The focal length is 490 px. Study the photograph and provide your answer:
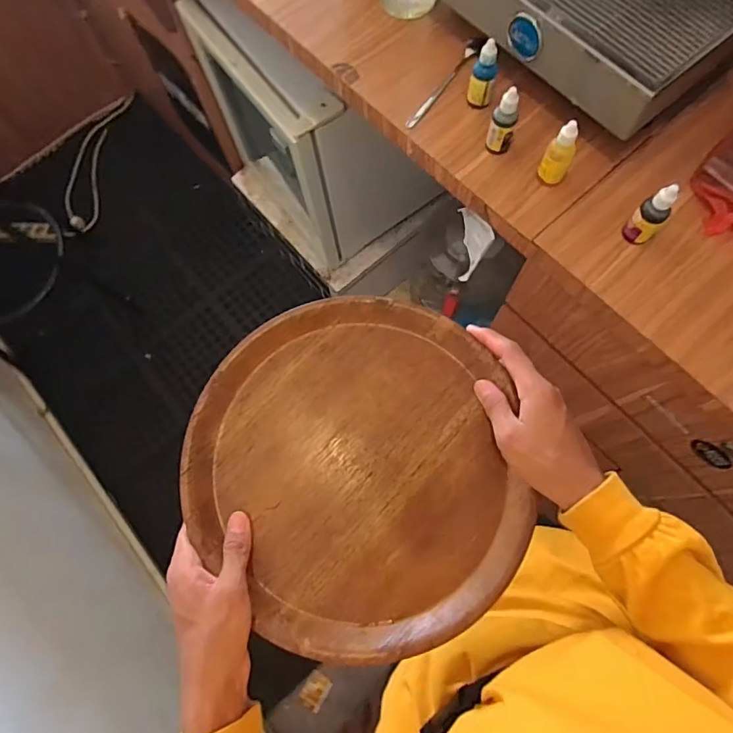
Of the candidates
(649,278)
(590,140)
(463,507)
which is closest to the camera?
(463,507)

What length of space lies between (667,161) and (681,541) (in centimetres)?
47.4

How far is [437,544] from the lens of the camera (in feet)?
1.340

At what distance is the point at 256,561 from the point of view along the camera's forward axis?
0.407 m

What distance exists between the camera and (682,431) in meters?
0.592

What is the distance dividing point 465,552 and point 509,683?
0.094m

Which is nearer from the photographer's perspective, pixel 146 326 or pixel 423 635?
pixel 423 635

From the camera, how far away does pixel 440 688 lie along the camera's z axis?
0.415 meters

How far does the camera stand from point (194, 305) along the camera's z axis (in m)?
1.633

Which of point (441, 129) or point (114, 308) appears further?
point (114, 308)

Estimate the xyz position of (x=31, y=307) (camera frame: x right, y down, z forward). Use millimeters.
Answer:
(-1035, -182, 1507)

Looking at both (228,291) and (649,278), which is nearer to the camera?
(649,278)

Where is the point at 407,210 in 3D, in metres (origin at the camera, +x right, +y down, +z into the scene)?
(0.109, -0.411, 1.287)

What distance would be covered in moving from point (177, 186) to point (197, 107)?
492mm

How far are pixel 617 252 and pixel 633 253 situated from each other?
0.058ft

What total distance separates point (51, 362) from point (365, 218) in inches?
42.52

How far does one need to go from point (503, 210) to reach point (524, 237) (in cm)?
4.1

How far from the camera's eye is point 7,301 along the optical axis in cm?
198.1

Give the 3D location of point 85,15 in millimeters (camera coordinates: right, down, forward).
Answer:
(-923, -1155, 1603)

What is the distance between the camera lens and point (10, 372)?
4.640 ft

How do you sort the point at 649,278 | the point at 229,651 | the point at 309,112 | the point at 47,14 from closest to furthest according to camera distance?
the point at 229,651
the point at 649,278
the point at 309,112
the point at 47,14

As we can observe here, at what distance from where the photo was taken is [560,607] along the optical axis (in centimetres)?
43.2

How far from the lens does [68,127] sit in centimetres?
178.7
